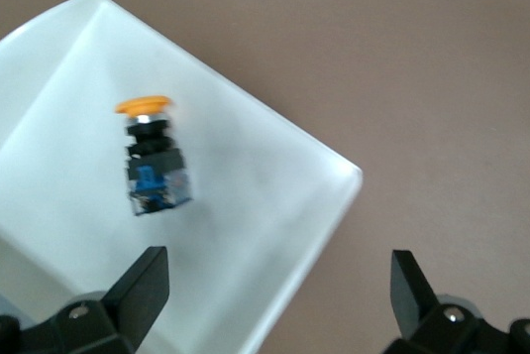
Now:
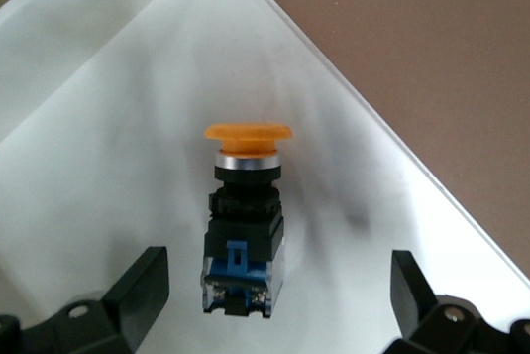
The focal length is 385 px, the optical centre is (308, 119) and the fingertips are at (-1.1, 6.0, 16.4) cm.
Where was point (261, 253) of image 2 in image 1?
[161, 170]
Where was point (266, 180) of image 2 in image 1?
[158, 129]
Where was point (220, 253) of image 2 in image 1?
[137, 177]
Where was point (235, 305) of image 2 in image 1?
[153, 207]
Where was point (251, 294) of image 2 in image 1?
[160, 196]
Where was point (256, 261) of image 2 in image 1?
[159, 175]
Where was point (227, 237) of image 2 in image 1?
[138, 166]
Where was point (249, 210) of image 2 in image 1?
[149, 148]
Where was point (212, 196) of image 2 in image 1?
[128, 147]
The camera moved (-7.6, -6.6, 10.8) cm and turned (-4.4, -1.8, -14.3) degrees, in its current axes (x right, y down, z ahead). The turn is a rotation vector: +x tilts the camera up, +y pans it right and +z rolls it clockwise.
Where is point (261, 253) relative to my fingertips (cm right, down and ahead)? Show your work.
In image 1: (161, 170)
Lens distortion: small
Corrected for the turn = (161, 170) rotated by (4.4, 1.8, 14.3) degrees = (171, 104)
Disparity in y = 104 - 253 = -149 px
Pixels from centre = 104 - 119 = -15 px
Depth = (focal length * move down - pixels from centre * move ahead) / disparity = (385 * (-6.6) - (-15) * 10.8) / (-149) = (-2541 - (-162)) / (-149) = -2379 / (-149) = 16.0 cm
Right of the camera = (x - centre x) * depth / focal length = (261 - 308) * 16.0 / 385 = -2.0 cm
Down from the camera = (y - centre y) * depth / focal length = (253 - 119) * 16.0 / 385 = 5.6 cm
Offset = (right, down, depth) - fingertips = (-2.0, 5.6, 16.0) - (-1.1, 6.0, 16.4) = (-0.9, -0.4, -0.4) cm
Between the fingers? yes
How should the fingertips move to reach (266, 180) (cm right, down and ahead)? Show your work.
In image 1: (158, 129)
Lens distortion: small
Corrected for the turn = (158, 129) rotated by (4.4, 1.8, 14.3) degrees = (177, 64)
Disparity in y = 64 - 180 = -116 px
Pixels from centre = 64 - 119 = -55 px
Depth = (focal length * move down - pixels from centre * move ahead) / disparity = (385 * (-6.6) - (-55) * 10.8) / (-116) = (-2541 - (-594)) / (-116) = -1947 / (-116) = 16.8 cm
Right of the camera = (x - centre x) * depth / focal length = (266 - 308) * 16.8 / 385 = -1.8 cm
Down from the camera = (y - centre y) * depth / focal length = (180 - 119) * 16.8 / 385 = 2.7 cm
Offset = (right, down, depth) - fingertips = (-1.8, 2.7, 16.8) - (-1.1, 6.0, 16.4) = (-0.7, -3.3, 0.4) cm
Between the fingers? no
